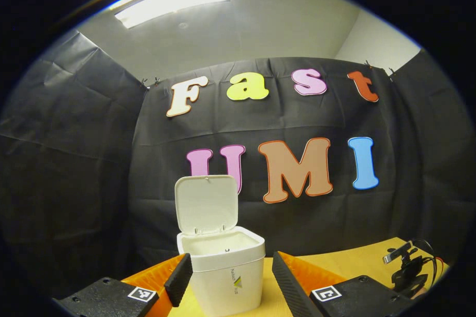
Q: I'm curious how wide the lid at (x=205, y=192) is.
A: 189mm.
Q: So how far away from us is the lid at (x=205, y=192) in this picture?
A: 469mm.
